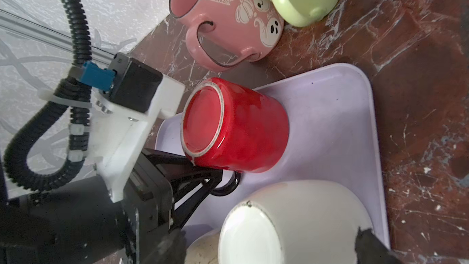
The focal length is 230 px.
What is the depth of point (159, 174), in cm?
18.1
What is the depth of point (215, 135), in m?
0.20
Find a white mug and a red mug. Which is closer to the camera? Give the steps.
White mug: pixel (288, 258), depth ≈ 11.4 cm
Red mug: pixel (234, 121), depth ≈ 20.3 cm
Depths: 11.4 < 20.3
Closer: white mug
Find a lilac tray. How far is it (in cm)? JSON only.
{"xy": [324, 97], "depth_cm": 23.7}
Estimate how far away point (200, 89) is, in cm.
23.4
